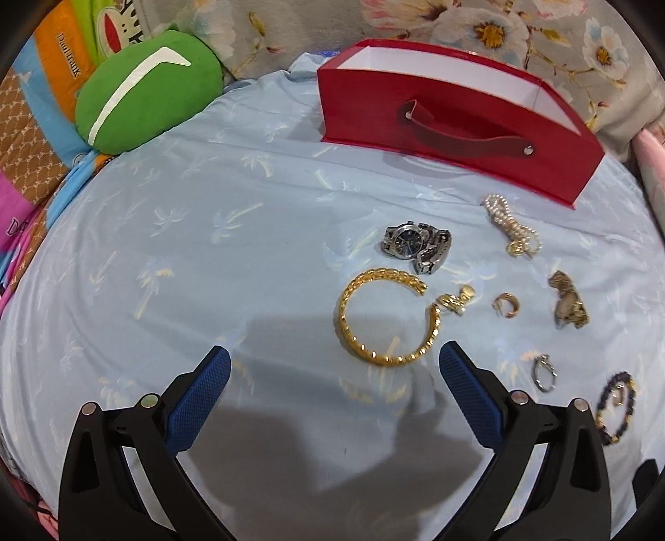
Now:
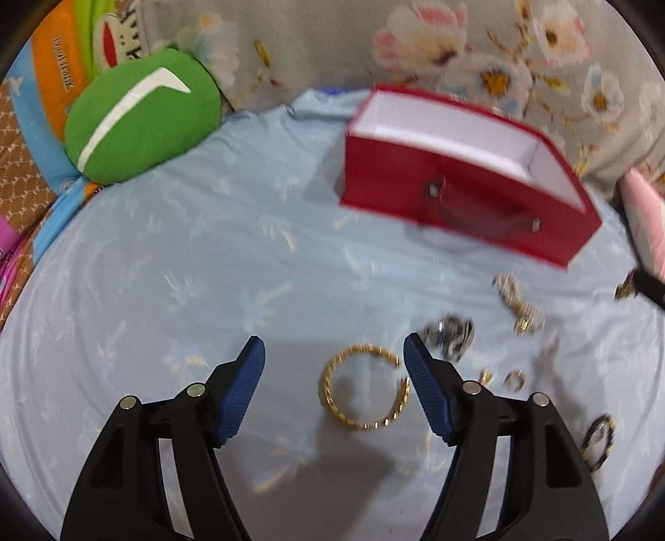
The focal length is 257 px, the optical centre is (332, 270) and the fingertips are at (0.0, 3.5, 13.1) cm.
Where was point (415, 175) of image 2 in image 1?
[389, 101]
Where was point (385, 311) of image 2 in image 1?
[352, 220]
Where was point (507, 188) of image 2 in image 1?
[487, 107]
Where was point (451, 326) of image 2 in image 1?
[421, 233]
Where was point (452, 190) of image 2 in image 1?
[429, 113]
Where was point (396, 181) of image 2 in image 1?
[371, 109]
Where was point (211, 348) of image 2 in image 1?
[181, 259]
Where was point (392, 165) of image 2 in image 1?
[365, 92]
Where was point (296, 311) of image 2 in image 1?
[261, 222]
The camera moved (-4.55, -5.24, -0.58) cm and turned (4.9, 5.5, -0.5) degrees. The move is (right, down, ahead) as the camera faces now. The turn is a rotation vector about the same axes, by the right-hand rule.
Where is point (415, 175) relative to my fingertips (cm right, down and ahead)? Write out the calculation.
In image 1: (389, 101)
Lens distortion: significant, but it mostly cancels in the depth
With the camera's turn undone = (389, 101) rotated by (-4.9, -5.5, 0.5) degrees = (363, 134)
Parallax in x = 363 - 415 = -52 px
Pixels from centre = 363 - 332 = 31 px
Depth = (focal length · move right - pixels from centre · move ahead) / parallax = (257 · (-4.55) - 31 · (-0.58)) / (-52) = (-1169.35 - (-17.98)) / (-52) = -1151.37 / (-52) = 22.1 cm
Right of the camera ≈ 7.8 cm
Down from the camera ≈ -8.9 cm
Offset = (right, down, depth) - fingertips = (7.8, -8.9, 22.1) - (0.0, 3.5, 13.1) = (7.8, -12.4, 9.0) cm
Would the fingertips close on that exact spot? no
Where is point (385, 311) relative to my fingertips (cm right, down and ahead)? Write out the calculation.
In image 1: (352, 220)
Lens distortion: small
With the camera's turn undone = (352, 220) rotated by (-4.9, -5.5, 0.5) degrees = (328, 243)
Parallax in y = 243 - 311 = -68 px
Pixels from centre = 243 - 270 = -27 px
Depth = (focal length · move down - pixels from centre · move ahead) / parallax = (257 · (-5.24) - (-27) · (-0.58)) / (-68) = (-1346.68 - 15.66) / (-68) = -1362.34 / (-68) = 20.0 cm
Right of the camera ≈ 4.3 cm
Down from the camera ≈ 3.3 cm
Offset = (right, down, depth) - fingertips = (4.3, 3.3, 20.0) - (0.0, 3.5, 13.1) = (4.3, -0.2, 6.9) cm
Would the fingertips close on that exact spot? no
